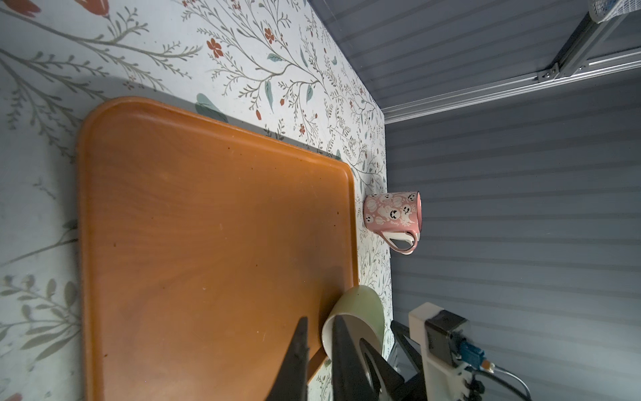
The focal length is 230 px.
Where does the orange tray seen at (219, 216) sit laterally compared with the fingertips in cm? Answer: left 8.4 centimetres
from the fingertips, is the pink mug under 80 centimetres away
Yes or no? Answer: yes
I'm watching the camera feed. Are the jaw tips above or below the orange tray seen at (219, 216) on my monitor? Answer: below
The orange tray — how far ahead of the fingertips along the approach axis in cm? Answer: around 9.9 centimetres
